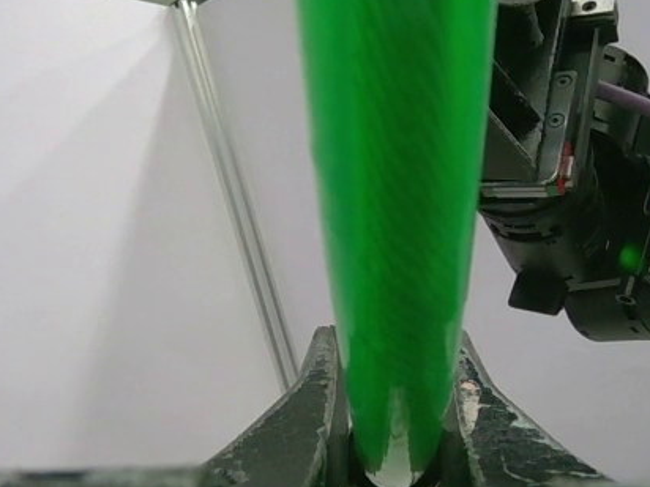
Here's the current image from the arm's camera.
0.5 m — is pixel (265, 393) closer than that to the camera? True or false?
false
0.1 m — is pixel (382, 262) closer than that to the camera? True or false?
true
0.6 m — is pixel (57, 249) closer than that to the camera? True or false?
false
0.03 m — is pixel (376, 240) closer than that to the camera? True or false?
false
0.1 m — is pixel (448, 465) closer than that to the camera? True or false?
true
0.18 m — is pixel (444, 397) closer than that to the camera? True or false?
true
